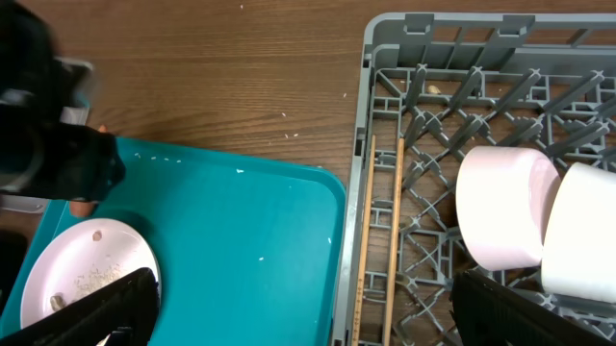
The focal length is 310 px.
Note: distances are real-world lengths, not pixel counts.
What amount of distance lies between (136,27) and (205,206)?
34.7 cm

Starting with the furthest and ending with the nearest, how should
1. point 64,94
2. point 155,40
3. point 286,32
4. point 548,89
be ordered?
point 155,40 → point 286,32 → point 548,89 → point 64,94

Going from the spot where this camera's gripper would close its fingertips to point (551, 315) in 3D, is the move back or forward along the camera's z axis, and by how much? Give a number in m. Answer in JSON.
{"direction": "back", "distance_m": 0.030}

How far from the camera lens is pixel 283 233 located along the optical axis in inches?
15.18

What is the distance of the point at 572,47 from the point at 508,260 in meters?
0.247

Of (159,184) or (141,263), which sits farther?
(159,184)

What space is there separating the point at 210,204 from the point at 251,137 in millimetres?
105

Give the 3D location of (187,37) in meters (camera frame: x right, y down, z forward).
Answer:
(-0.190, -0.216, 0.500)

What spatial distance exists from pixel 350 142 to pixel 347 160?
25 mm

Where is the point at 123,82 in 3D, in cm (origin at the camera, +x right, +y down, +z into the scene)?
(-28.9, -14.3, 49.4)

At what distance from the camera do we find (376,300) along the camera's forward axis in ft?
1.096

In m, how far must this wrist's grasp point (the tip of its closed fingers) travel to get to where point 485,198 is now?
0.218

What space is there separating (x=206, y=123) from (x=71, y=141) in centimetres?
19.4

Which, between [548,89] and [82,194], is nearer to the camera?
[82,194]

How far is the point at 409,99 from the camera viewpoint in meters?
0.376

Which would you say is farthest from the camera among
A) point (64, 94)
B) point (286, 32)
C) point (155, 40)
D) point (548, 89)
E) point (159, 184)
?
point (155, 40)

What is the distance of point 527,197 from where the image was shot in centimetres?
24.0

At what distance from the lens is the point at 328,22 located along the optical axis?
1.527ft

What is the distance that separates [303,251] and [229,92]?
0.827 feet

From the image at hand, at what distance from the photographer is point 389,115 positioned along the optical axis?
396 millimetres

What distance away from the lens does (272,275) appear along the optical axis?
0.373m

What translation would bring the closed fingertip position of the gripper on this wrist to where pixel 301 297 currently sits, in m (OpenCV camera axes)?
(-0.004, 0.111, 0.267)

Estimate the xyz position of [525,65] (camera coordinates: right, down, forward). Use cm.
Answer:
(25.7, -12.4, 36.1)

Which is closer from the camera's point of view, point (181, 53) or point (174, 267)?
point (174, 267)

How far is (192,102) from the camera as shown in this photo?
1.520 ft

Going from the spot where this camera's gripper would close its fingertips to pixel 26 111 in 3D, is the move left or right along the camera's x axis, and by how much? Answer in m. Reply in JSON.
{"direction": "left", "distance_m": 0.210}

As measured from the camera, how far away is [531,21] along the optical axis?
309mm
